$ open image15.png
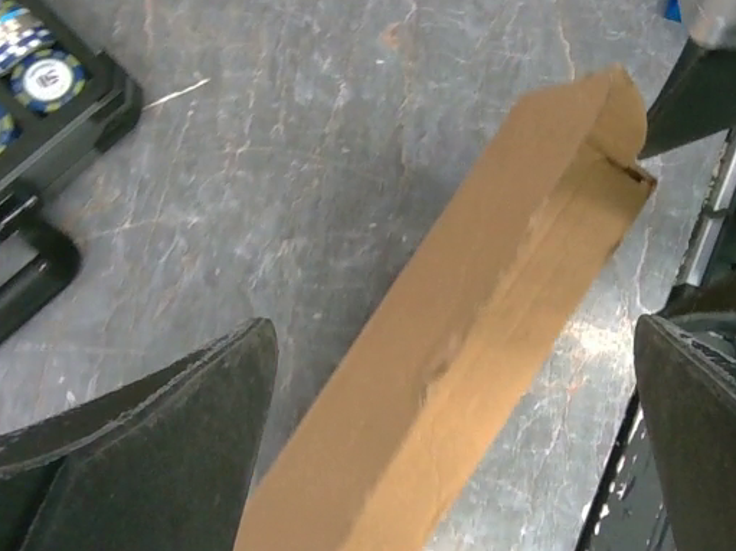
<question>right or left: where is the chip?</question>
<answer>Left.</answer>
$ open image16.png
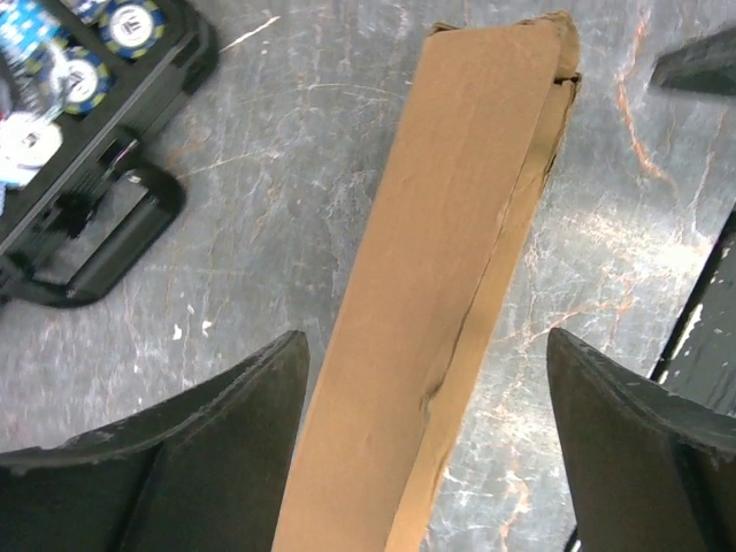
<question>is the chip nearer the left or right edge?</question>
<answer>Left.</answer>
